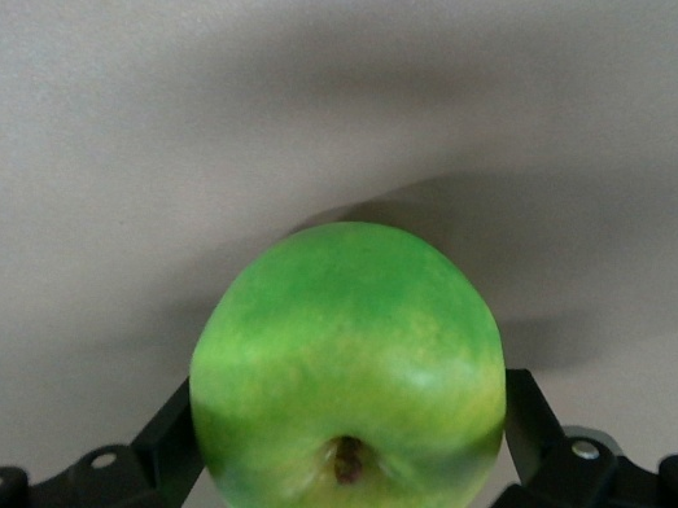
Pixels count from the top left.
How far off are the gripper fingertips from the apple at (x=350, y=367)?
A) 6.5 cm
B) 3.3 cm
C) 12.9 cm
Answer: A)
